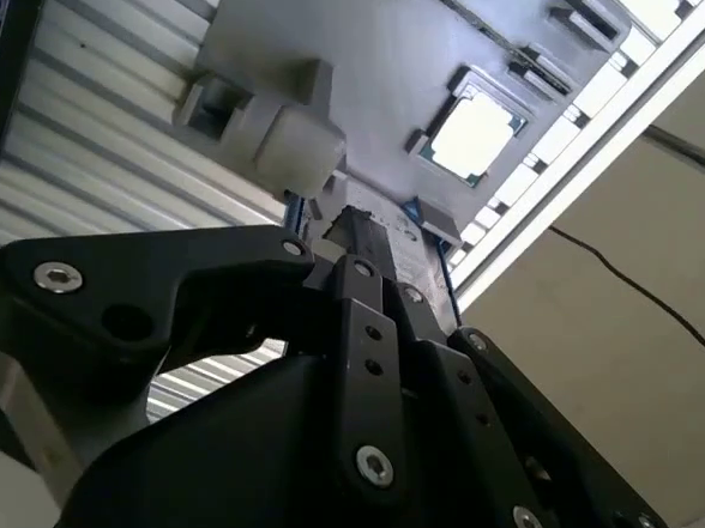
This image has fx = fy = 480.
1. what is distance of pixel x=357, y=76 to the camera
Pixel x=357, y=76 has a depth from the camera of 29.6 centimeters.
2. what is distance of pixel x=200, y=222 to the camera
Pixel x=200, y=222 has a depth from the camera of 36.2 centimeters.
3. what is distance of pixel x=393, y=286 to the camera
Pixel x=393, y=286 has a depth from the camera of 12.8 centimeters.
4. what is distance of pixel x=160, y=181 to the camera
Pixel x=160, y=181 has a depth from the camera of 34.3 centimeters.
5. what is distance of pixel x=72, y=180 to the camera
Pixel x=72, y=180 has a depth from the camera of 34.1 centimeters.
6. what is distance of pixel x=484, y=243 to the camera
Pixel x=484, y=243 has a depth from the camera of 37.7 centimeters.
